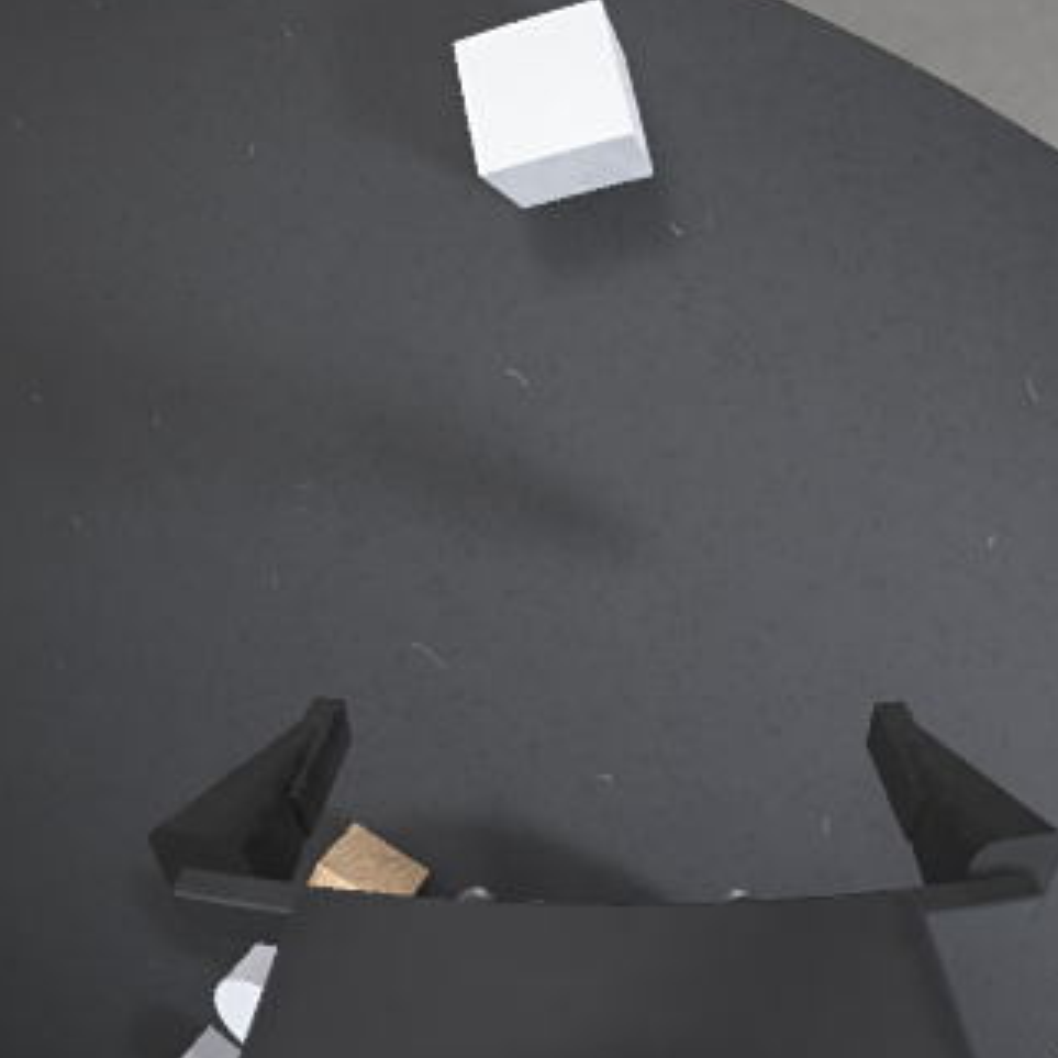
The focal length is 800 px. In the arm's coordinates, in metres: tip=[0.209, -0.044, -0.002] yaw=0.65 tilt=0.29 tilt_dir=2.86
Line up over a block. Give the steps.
Block: at (552, 107)
Spot straight below the gripper: (646, 642)
Error right in the picture ≈ -0.016 m
Error up in the picture ≈ 0.123 m
Picture right, in the arm's axes = (cos(yaw), sin(yaw)) = (cos(0.65), sin(0.65)) = (0.796, 0.605)
Picture up, in the arm's axes = (-sin(yaw), cos(yaw)) = (-0.605, 0.796)
Move = error right × picture right + error up × picture up = -0.016 × (0.796, 0.605) + 0.123 × (-0.605, 0.796) = (-0.087, 0.088) m
Target = tip + move = (0.209, -0.044) + (-0.087, 0.088) = (0.122, 0.044) m
Length of the move = √((-0.087)² + 0.088²) = 0.124 m
Lined up already (within 0.02 m)? 0.124 ≥ 0.02, so no
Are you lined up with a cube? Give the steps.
Cube: at (367, 865)
Spot straight below the gripper: (646, 642)
Error right in the picture ≈ -0.078 m
Error up in the picture ≈ -0.070 m
Picture right, in the arm's axes = (cos(yaw), sin(yaw)) = (cos(0.65), sin(0.65)) = (0.796, 0.605)
Picture up, in the arm's axes = (-sin(yaw), cos(yaw)) = (-0.605, 0.796)
Move = error right × picture right + error up × picture up = -0.078 × (0.796, 0.605) + (-0.070) × (-0.605, 0.796) = (-0.020, -0.103) m
Target = tip + move = (0.209, -0.044) + (-0.020, -0.103) = (0.189, -0.147) m
Length of the move = √((-0.020)² + (-0.103)²) = 0.105 m
Lined up (within 0.02 m)? 0.105 ≥ 0.02, so no
